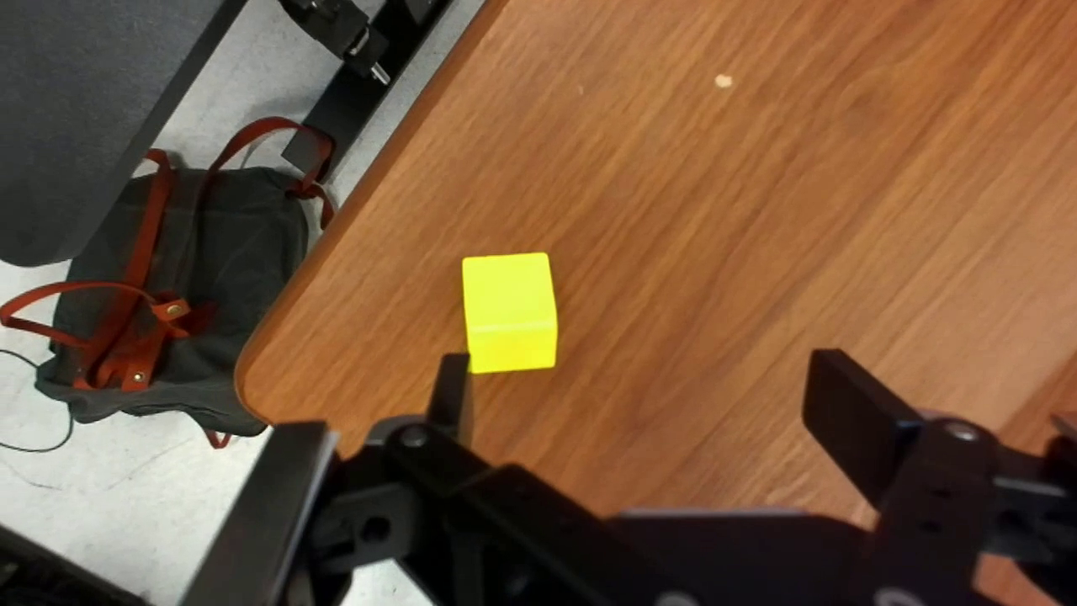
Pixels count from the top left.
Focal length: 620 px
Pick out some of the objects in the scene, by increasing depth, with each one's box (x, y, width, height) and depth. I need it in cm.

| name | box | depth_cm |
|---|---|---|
| yellow cube | [462, 252, 96, 122] | 19.5 |
| dark gray backpack | [0, 118, 333, 329] | 66.1 |

